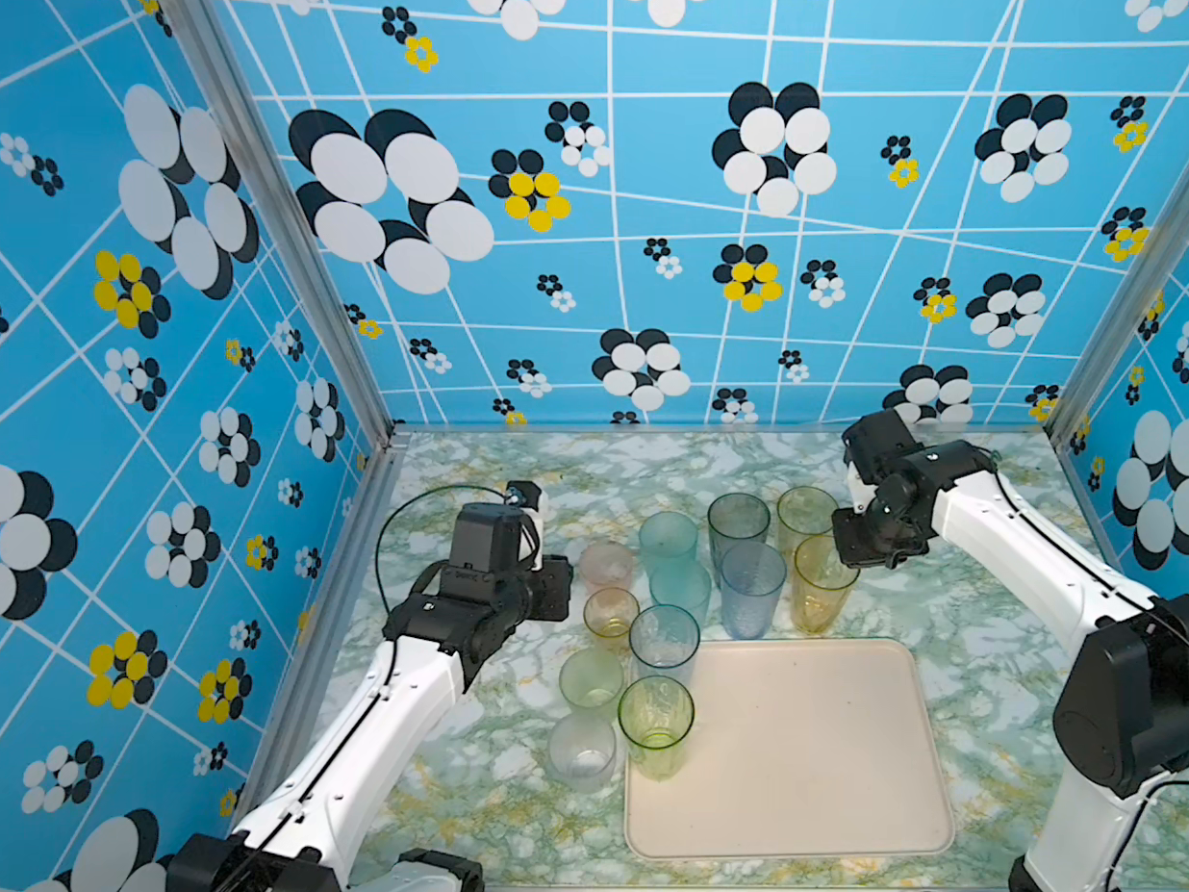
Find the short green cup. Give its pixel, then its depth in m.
(591, 676), 0.935 m
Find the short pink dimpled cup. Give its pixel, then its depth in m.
(604, 564), 1.014 m
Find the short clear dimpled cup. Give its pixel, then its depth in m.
(581, 751), 0.876 m
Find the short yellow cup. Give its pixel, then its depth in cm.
(610, 613), 97.3 cm
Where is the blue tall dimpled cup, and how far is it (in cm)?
(749, 570), 94.5 cm
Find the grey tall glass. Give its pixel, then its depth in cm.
(739, 518), 96.4 cm
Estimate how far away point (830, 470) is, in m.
1.170
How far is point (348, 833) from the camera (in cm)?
44.3
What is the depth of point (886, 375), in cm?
119.4
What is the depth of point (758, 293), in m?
1.071
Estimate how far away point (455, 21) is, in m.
0.811
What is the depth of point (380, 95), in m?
0.855
